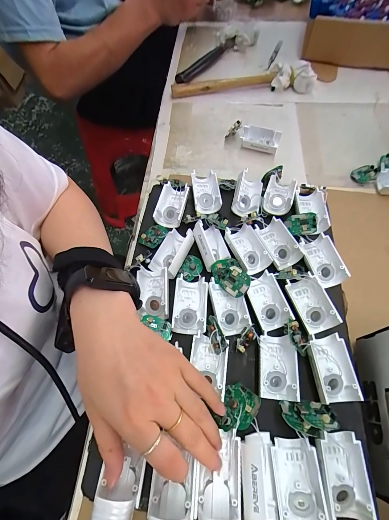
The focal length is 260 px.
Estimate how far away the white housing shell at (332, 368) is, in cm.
24.5
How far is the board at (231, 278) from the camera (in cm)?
28.3
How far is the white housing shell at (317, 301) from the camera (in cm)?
27.1
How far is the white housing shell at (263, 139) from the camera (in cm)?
41.1
